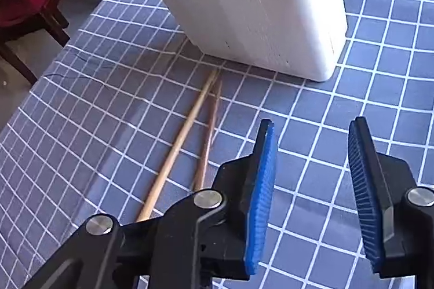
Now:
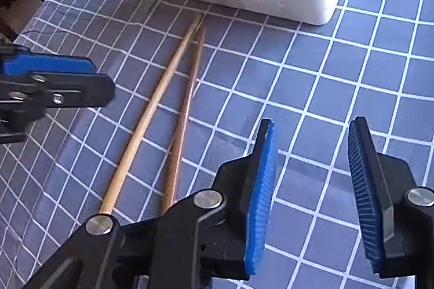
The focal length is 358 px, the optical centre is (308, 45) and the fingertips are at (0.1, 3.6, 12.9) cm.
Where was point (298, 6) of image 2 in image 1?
[303, 65]
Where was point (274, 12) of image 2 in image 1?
[282, 69]
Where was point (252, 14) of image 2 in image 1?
[262, 70]
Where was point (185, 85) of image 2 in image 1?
[204, 133]
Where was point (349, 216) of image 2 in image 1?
[347, 245]
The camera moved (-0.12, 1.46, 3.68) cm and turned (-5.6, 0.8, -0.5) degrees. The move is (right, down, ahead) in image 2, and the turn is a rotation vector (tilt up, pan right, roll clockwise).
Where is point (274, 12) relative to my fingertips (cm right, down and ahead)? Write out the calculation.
In image 1: (282, 69)
Lens distortion: small
Corrected for the turn = (282, 69) rotated by (5.6, -0.8, 0.5) degrees = (277, 34)
Parallax in y = 34 - 12 = 22 px
Pixels from centre = 34 - 45 = -11 px
Depth = (focal length * move down - pixels from centre * move ahead) / parallax = (358 * 1.46 - (-11) * 3.68) / 22 = (522.68 - (-40.48)) / 22 = 563.16 / 22 = 25.6 cm
Right of the camera = (x - centre x) * depth / focal length = (274 - 308) * 25.6 / 358 = -2.4 cm
Down from the camera = (y - centre y) * depth / focal length = (12 - 45) * 25.6 / 358 = -2.4 cm
From the fingertips = (right, down, depth) - fingertips = (-2.4, -2.4, 25.6) - (0.1, 3.6, 12.9) = (-2.5, -6.0, 12.7) cm
Is that point where the fingertips would close? no
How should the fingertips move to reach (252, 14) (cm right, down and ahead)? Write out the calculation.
In image 1: (262, 70)
Lens distortion: small
Corrected for the turn = (262, 70) rotated by (5.6, -0.8, 0.5) degrees = (257, 35)
Parallax in y = 35 - 14 = 21 px
Pixels from centre = 35 - 45 = -10 px
Depth = (focal length * move down - pixels from centre * move ahead) / parallax = (358 * 1.46 - (-10) * 3.68) / 21 = (522.68 - (-36.8)) / 21 = 559.48 / 21 = 26.6 cm
Right of the camera = (x - centre x) * depth / focal length = (252 - 308) * 26.6 / 358 = -4.2 cm
Down from the camera = (y - centre y) * depth / focal length = (14 - 45) * 26.6 / 358 = -2.3 cm
From the fingertips = (right, down, depth) - fingertips = (-4.2, -2.3, 26.6) - (0.1, 3.6, 12.9) = (-4.3, -5.9, 13.7) cm
Is that point where the fingertips would close? no
